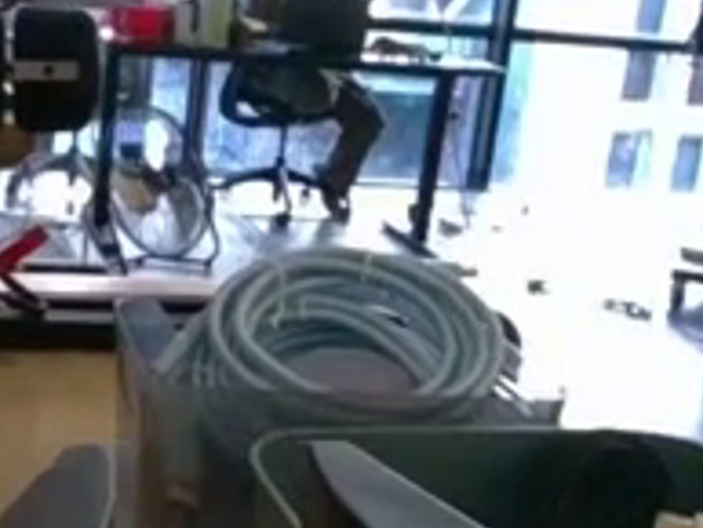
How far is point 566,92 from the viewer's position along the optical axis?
4.573 m

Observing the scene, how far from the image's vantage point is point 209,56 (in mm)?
3562

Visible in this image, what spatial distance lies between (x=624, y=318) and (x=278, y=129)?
4.271 feet

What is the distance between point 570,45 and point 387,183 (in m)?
0.832

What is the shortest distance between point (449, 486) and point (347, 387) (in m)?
0.098

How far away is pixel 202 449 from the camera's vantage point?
51.0 centimetres

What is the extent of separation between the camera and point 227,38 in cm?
360.7

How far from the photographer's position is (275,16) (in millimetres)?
3608

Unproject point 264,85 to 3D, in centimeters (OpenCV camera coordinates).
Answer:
(-27.9, -54.5, 369.7)

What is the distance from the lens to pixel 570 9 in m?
4.519

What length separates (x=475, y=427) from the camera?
0.537m

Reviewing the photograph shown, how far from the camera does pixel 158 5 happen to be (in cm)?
360.9

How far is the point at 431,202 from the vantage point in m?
4.194

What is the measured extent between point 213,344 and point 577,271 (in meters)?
3.918

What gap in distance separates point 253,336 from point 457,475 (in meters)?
0.129

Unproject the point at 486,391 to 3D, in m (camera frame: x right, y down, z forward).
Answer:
(0.057, 0.057, 0.550)

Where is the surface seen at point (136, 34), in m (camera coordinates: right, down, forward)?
(-0.653, -0.692, 3.574)

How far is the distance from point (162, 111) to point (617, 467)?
3430 millimetres
